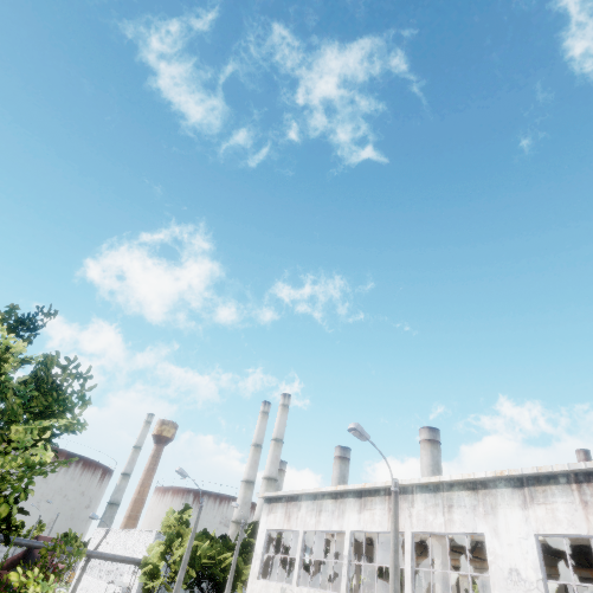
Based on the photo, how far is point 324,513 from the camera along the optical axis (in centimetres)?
2299

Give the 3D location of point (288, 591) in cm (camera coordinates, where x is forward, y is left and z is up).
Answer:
(2263, 29, -1646)

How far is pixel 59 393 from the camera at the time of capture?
848cm

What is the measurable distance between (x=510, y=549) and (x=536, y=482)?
2.61 metres

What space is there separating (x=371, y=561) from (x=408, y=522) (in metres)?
35.2

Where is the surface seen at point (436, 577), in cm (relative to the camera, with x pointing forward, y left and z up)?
(1900, -692, -1355)

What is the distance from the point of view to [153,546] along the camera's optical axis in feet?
125

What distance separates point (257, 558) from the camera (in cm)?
2617

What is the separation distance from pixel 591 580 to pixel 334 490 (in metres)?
19.5

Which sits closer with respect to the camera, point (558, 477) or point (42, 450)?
point (42, 450)

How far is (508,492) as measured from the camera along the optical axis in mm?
15165

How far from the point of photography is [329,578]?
2439 cm

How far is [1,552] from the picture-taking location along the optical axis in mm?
80299

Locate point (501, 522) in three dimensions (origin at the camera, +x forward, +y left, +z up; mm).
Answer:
(14938, -8096, -8771)

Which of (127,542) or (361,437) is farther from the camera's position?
(127,542)

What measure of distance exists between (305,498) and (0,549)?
86905 millimetres

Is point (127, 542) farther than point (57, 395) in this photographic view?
Yes

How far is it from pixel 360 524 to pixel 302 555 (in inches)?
199

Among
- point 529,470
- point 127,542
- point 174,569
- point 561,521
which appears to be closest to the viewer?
point 561,521

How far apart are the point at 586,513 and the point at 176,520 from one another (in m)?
37.1

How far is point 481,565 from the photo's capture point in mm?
28803

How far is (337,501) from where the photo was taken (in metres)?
22.5

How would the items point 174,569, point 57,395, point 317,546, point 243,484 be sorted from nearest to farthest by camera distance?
point 57,395
point 317,546
point 174,569
point 243,484
